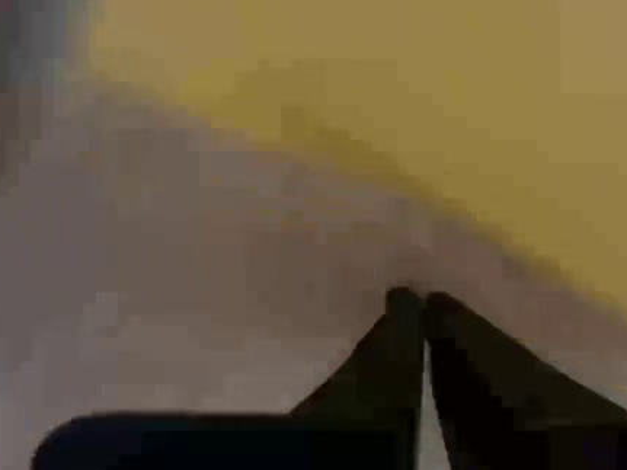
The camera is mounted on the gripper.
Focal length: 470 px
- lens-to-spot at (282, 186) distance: 4.6 inches
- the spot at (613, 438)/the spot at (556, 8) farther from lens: The spot at (556, 8)
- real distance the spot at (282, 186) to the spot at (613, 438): 3.6 inches
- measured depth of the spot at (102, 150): 4.6 inches
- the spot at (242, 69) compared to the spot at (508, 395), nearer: The spot at (508, 395)
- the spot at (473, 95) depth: 4.3 inches
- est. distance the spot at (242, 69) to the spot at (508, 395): 3.5 inches
